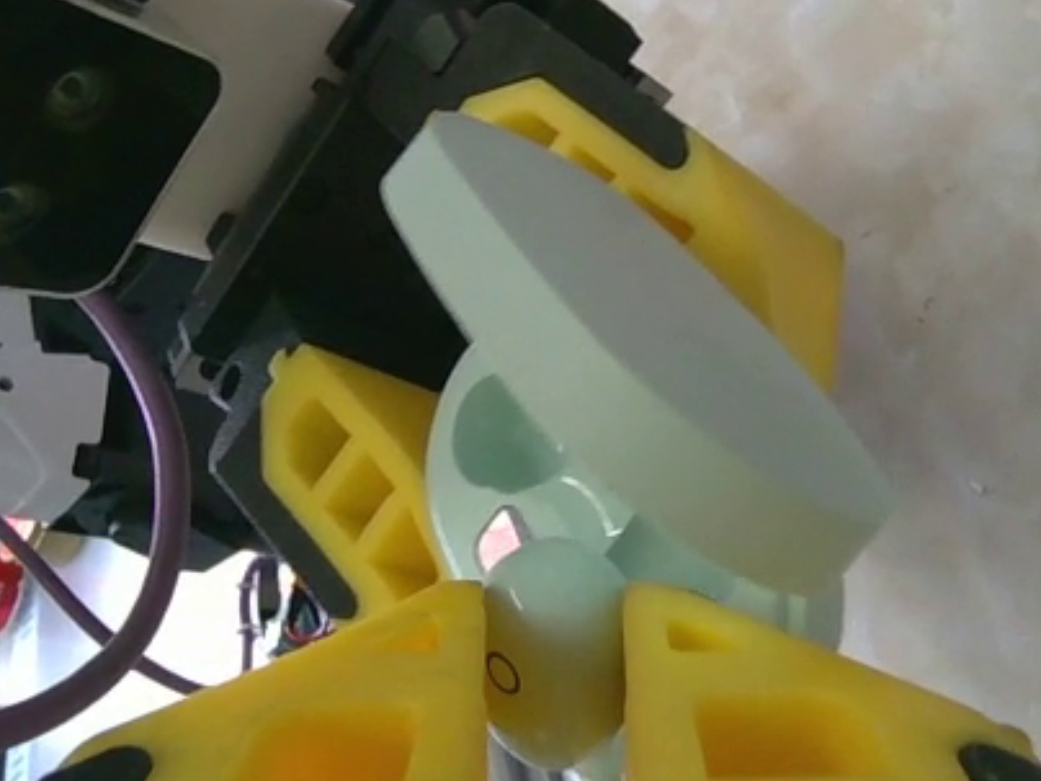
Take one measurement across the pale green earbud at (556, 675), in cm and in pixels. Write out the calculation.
Physical size ≈ 2.0 cm
Edge pixels: (556, 539), (556, 766)
Apparent size = 766 − 539 = 227 px
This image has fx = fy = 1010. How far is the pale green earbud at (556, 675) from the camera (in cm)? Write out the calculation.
Distance = focal length × physical size / apparent size = 1010 × 2.0 / 227 = 8.9 cm
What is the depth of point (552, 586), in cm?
9.4
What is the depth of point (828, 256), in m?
0.135
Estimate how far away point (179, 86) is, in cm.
13.8
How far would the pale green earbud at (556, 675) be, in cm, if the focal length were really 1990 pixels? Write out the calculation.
Distance = focal length × physical size / apparent size = 1990 × 2.0 / 227 = 17.5 cm
